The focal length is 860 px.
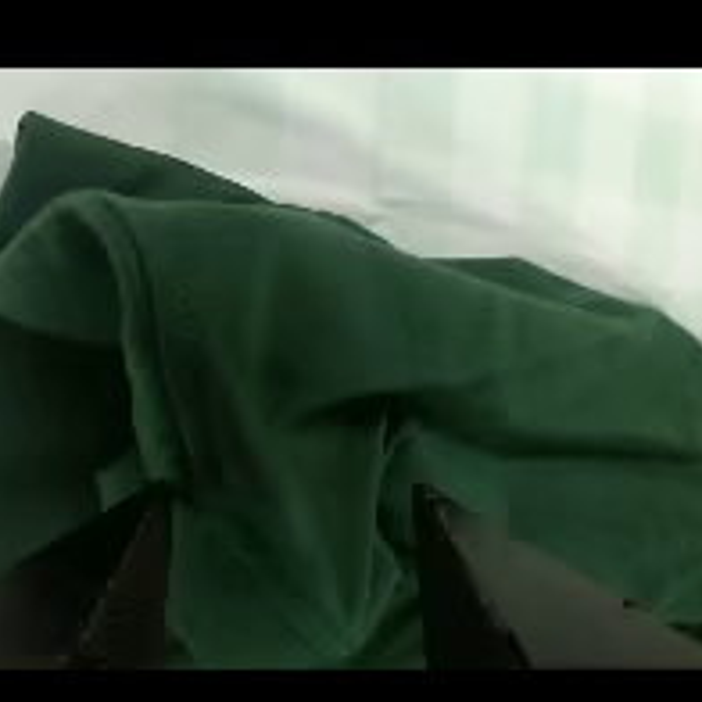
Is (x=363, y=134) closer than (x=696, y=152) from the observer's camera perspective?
Yes

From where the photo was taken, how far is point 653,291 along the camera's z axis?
16.74 inches

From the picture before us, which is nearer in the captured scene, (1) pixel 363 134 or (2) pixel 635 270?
(1) pixel 363 134

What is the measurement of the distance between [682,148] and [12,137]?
32.4cm

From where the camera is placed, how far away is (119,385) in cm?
24.6

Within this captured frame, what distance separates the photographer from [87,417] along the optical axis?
24.1cm

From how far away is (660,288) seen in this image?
429 millimetres

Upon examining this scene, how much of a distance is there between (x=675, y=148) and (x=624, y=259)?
0.065 meters

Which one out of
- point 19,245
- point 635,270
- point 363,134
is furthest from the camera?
point 635,270

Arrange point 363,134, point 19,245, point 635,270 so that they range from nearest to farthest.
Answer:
point 19,245
point 363,134
point 635,270

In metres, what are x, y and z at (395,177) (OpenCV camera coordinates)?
(0.016, -0.063, 0.318)

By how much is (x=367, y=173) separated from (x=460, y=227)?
50 mm

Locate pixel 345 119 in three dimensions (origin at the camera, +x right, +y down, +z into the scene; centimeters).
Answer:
(-0.2, -8.0, 30.1)

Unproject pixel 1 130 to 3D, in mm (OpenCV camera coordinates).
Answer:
(-94, -59, 229)

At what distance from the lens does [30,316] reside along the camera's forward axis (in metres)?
0.229

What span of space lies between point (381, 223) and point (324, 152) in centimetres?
3.5

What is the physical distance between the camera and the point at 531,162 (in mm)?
363

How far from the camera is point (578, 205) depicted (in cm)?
38.5

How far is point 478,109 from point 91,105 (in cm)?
15.9

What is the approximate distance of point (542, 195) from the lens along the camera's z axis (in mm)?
369

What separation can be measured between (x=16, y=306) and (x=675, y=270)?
0.327m

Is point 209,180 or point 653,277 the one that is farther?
point 653,277

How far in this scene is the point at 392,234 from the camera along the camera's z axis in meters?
0.320
